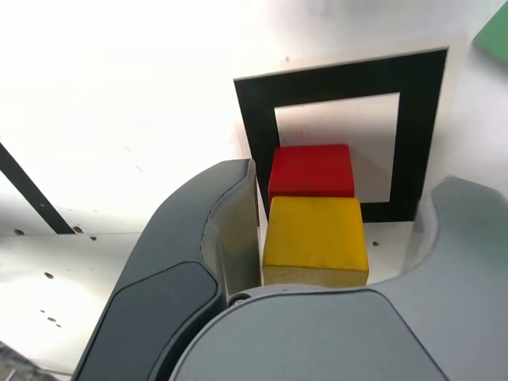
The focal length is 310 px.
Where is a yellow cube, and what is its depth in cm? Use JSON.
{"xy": [314, 245], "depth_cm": 12.4}
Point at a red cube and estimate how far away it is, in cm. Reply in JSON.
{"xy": [305, 171], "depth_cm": 15.6}
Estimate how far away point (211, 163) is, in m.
0.192
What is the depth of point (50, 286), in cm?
33.6
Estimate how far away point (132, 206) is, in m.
0.230
